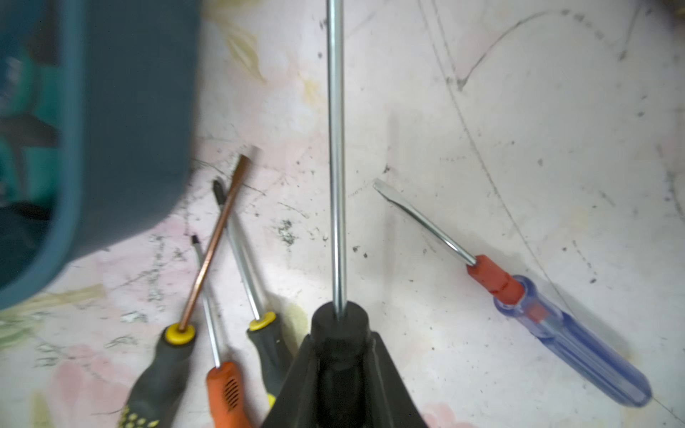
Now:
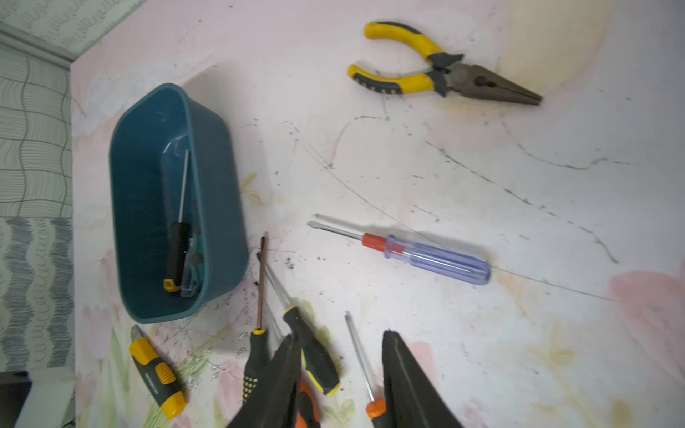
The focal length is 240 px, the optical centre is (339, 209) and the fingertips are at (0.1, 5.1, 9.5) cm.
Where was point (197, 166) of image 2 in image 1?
out of view
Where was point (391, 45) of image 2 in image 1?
out of view
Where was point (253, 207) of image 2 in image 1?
[231, 72]
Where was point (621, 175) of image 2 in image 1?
out of view
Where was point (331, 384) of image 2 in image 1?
out of view
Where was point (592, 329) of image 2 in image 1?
out of view
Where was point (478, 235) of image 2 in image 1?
[635, 327]
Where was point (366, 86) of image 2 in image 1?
out of view
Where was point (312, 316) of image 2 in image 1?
[300, 336]
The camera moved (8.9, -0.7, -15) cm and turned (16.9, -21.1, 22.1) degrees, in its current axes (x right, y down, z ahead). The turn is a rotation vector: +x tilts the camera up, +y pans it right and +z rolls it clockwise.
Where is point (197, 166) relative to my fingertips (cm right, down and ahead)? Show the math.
Match in image 1: out of view, so can't triangulate
Depth by eye ≈ 24.3 cm
Right of the camera ≈ -14.4 cm
Down from the camera ≈ -4.1 cm
From the fingertips = (right, down, depth) - fingertips = (-14.4, -4.1, 24.3) - (0.1, 5.1, 9.5) = (-14.5, -9.2, 14.8) cm
If I closed now, would that point be between the fingertips? no
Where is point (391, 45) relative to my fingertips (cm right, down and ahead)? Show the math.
Match in image 1: out of view, so can't triangulate
Depth by eye ≈ 23.3 cm
Right of the camera ≈ 5.1 cm
Down from the camera ≈ -14.9 cm
From the fingertips = (right, down, depth) - fingertips = (5.1, -14.9, 23.3) - (0.1, 5.1, 9.5) = (5.0, -20.0, 13.8) cm
If I closed now, would that point be between the fingertips? no
